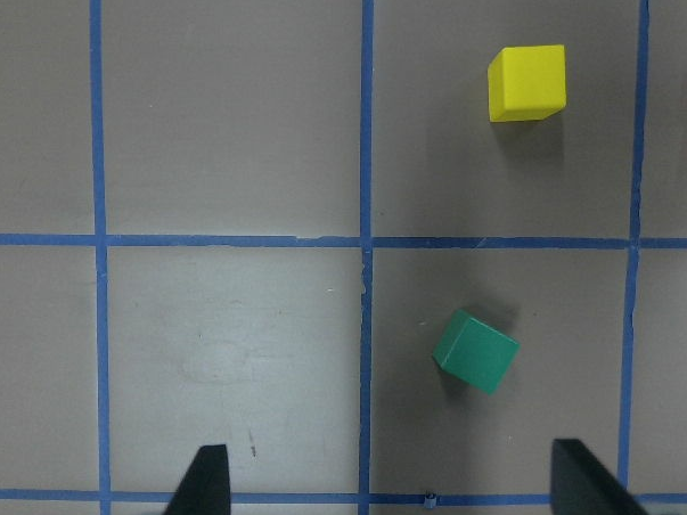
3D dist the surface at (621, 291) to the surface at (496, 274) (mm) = 115
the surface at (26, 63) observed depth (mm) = 465
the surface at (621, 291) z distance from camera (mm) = 477
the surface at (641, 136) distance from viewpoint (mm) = 470
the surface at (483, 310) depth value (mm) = 478
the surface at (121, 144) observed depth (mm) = 469
